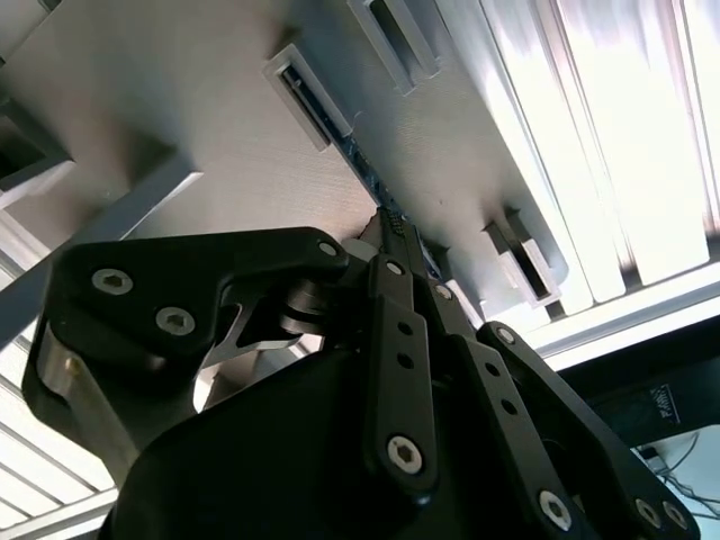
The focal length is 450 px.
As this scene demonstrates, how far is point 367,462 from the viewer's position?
63mm

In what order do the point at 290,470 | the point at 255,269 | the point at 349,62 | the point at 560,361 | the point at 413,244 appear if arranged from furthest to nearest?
the point at 560,361 > the point at 349,62 > the point at 413,244 > the point at 255,269 > the point at 290,470

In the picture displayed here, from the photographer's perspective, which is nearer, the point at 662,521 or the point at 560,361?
the point at 662,521

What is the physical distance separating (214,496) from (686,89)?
21.2cm

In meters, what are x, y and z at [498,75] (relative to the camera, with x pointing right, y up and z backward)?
(0.055, 0.074, -0.173)

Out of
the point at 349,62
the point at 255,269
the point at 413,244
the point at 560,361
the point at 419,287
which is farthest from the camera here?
the point at 560,361

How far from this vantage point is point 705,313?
0.749ft

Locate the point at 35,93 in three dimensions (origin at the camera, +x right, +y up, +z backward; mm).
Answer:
(-132, 70, -180)

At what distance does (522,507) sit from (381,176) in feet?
0.485

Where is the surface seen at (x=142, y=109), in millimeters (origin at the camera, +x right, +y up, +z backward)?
(-88, 64, -180)

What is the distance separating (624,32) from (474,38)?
56 mm

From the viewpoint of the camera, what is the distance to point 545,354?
250 mm

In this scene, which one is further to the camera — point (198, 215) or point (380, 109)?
point (198, 215)

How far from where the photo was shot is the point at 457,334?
0.104 metres

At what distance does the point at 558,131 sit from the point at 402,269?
0.355 ft

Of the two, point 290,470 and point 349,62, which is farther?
point 349,62

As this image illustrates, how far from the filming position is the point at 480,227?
0.203 m

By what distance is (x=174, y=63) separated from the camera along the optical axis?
171 millimetres

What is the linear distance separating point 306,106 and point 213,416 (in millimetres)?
115

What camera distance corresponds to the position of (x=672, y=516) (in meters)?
0.079

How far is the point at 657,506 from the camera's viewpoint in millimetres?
80

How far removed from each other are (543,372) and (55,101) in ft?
0.678

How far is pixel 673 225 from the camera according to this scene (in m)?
0.204
